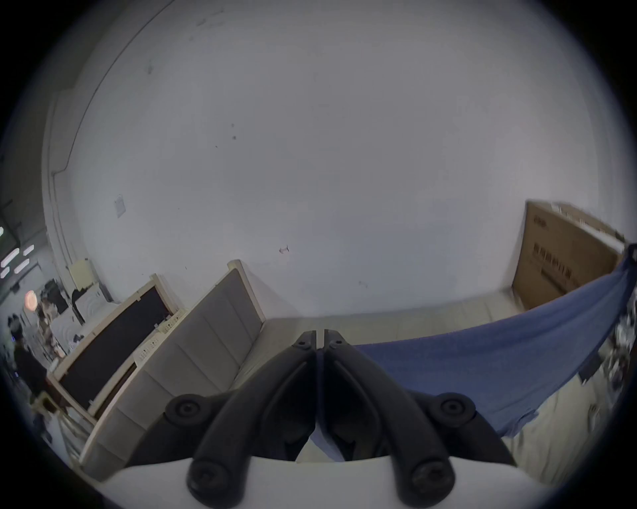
### Estimate the true distance between the point at (274, 218) and the point at (205, 158). Round it. Answer in a sentence.
The real-world distance between the point at (274, 218) and the point at (205, 158) is approximately 18 inches.

### Need to know the nearer one: the point at (439, 277) or the point at (460, 229). Answer in a sentence.
For the point at (439, 277) versus the point at (460, 229), closer to the camera is the point at (460, 229).

### What's the distance from my viewpoint to the point at (403, 331)? Round it. Answer in a sentence.
The depth of the point at (403, 331) is 29 inches.

